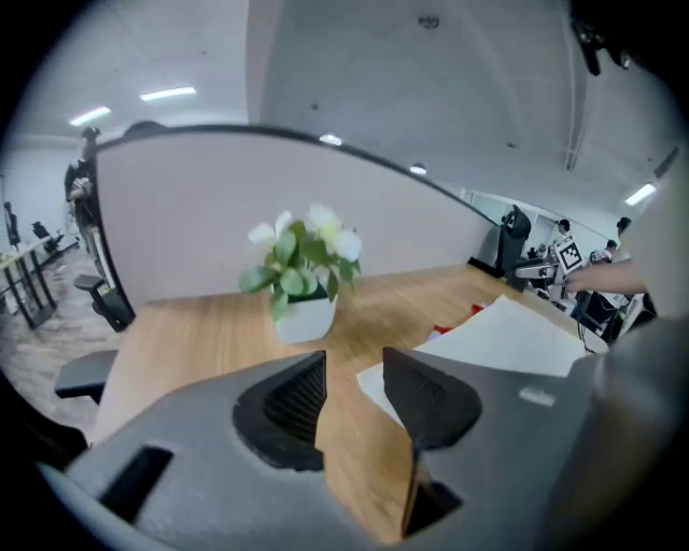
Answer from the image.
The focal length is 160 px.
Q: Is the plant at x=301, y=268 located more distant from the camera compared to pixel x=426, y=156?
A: No
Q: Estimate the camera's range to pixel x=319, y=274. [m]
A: Depth: 0.135m.
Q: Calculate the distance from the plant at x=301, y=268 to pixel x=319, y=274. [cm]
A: They're about 1.6cm apart.
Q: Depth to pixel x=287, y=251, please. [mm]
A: Roughly 126mm from the viewpoint.
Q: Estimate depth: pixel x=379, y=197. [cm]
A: Depth: 29.5cm.
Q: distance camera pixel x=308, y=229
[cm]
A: It's about 13.2cm away.
